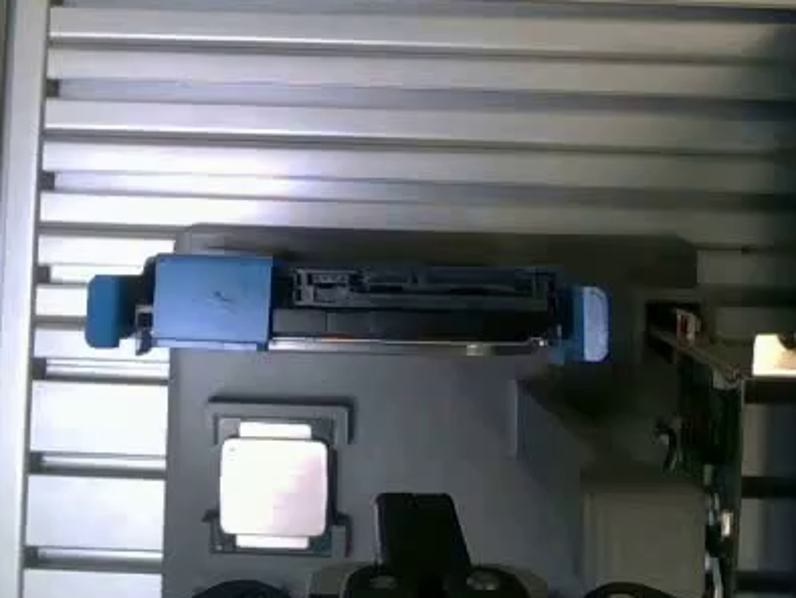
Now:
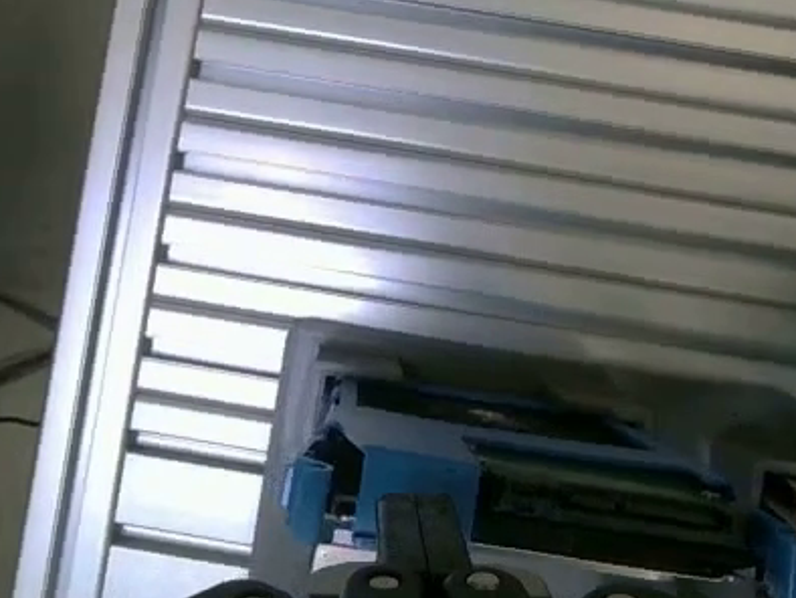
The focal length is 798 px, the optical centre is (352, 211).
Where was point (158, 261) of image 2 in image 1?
[42, 189]
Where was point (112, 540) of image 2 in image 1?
[29, 469]
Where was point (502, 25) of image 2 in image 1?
out of view
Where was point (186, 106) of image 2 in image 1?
[52, 33]
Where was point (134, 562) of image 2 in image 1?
[53, 490]
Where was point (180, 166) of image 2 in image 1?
[54, 94]
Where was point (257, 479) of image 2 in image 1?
[162, 391]
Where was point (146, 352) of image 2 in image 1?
[41, 280]
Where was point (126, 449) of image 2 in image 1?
[32, 378]
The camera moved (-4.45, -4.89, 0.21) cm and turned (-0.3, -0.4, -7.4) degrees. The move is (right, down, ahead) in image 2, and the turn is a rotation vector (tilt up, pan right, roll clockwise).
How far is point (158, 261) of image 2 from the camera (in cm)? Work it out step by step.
Match in image 1: (42, 189)
Lens distortion: small
Corrected for the turn = (42, 189) rotated by (0.3, 0.4, 7.4) degrees = (54, 146)
Shift in y = 146 - 261 = -115 px
Pixels from centre = 146 - 211 = -65 px
Depth = (focal length · move down - pixels from centre · move ahead) / shift = (798 · (-4.89) - (-65) · 0.21) / (-115) = (-3902.22 - (-13.65)) / (-115) = -3888.57 / (-115) = 33.8 cm
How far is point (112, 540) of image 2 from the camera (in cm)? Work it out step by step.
Match in image 1: (29, 469)
Lens distortion: small
Corrected for the turn = (29, 469) rotated by (0.3, 0.4, 7.4) degrees = (6, 420)
Shift in y = 420 - 540 = -120 px
Pixels from centre = 420 - 211 = 209 px
Depth = (focal length · move down - pixels from centre · move ahead) / shift = (798 · (-4.89) - 209 · 0.21) / (-120) = (-3902.22 - 43.89) / (-120) = -3946.11 / (-120) = 32.9 cm
